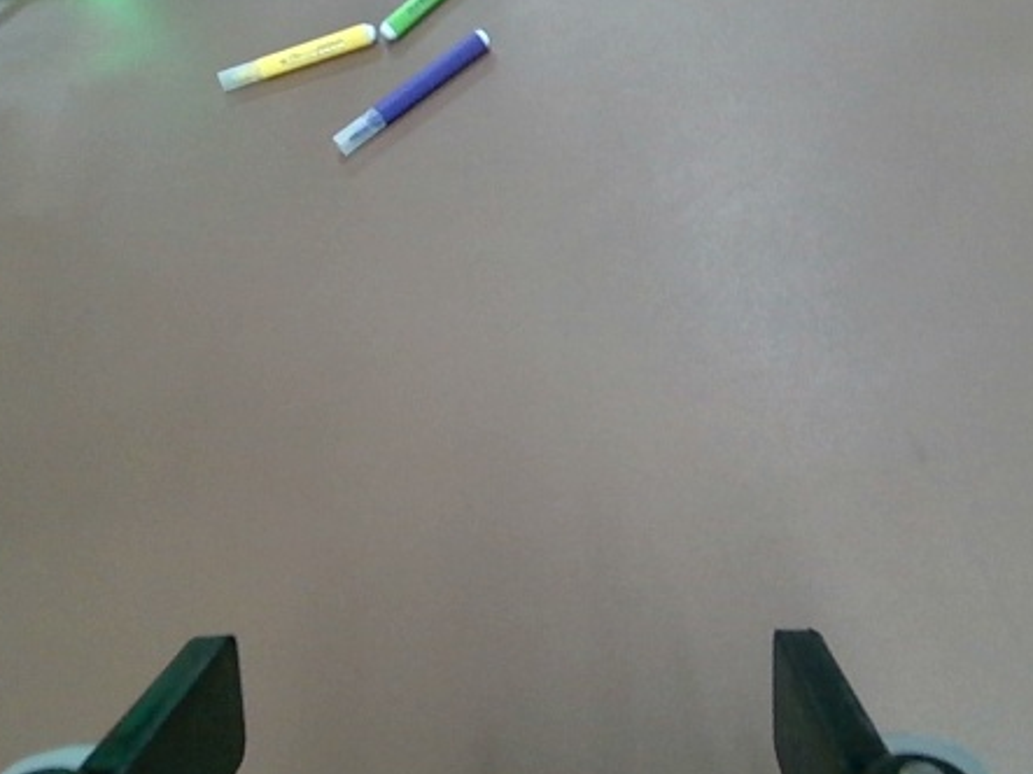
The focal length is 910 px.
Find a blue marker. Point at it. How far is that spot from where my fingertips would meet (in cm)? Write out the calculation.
Where the fingertips would meet: at (508, 647), depth: about 16.4 cm
Blue marker: at (472, 47), depth: about 63.4 cm
Ahead = object depth - fingertip depth = 63.4 - 16.4 = 47.0 cm
Right of the fingertips: about -5.6 cm
Down from the fingertips: about -25.0 cm
Straight-line distance = sqrt(ahead^2 + right^2 + down^2) = sqrt(47.0^2 + (-5.6)^2 + (-25.0)^2) = 53.5 cm
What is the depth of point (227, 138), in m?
0.673
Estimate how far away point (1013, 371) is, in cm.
38.7
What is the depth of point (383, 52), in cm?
68.2
